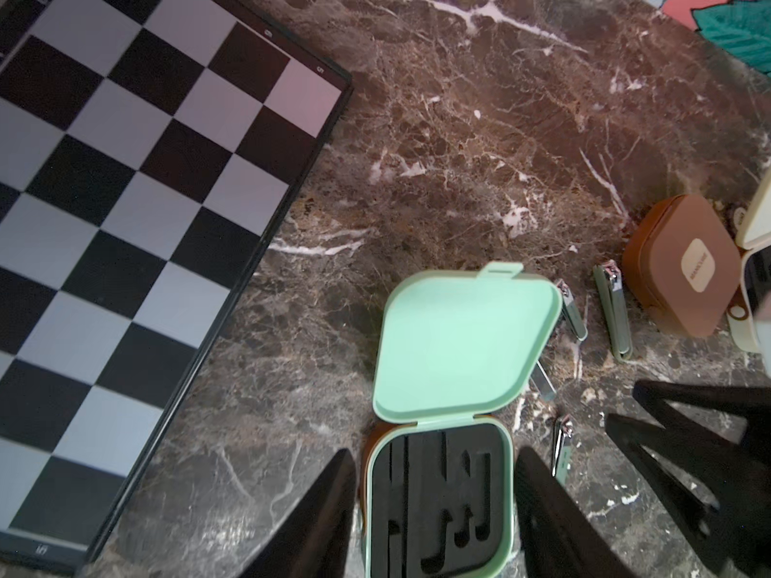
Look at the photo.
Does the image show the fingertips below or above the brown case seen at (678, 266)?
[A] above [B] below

B

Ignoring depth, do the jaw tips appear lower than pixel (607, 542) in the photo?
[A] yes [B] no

B

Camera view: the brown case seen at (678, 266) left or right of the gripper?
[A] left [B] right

B

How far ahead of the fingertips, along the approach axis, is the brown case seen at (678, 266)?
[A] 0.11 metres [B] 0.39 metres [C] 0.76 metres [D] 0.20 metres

D

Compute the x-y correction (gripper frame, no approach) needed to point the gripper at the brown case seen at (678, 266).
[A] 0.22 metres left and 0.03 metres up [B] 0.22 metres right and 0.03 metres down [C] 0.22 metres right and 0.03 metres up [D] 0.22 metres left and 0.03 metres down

B

